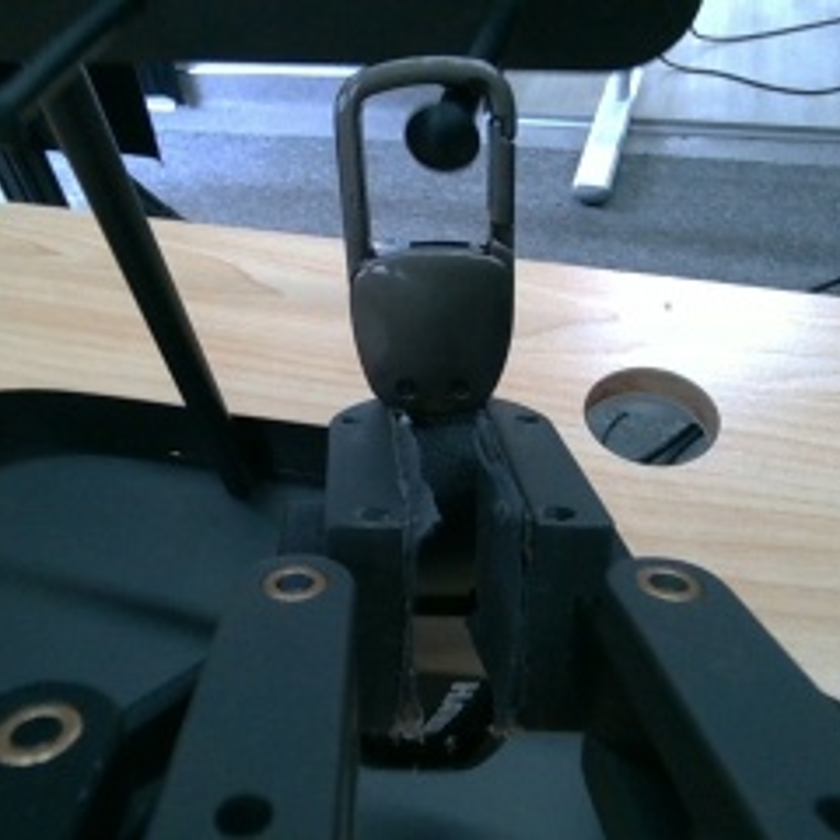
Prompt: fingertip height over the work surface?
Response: 14.0 cm.

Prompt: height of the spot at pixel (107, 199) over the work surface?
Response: 13.5 cm.

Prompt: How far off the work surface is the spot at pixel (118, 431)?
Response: 1.6 cm.

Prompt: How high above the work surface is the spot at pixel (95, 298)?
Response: 0.0 cm.

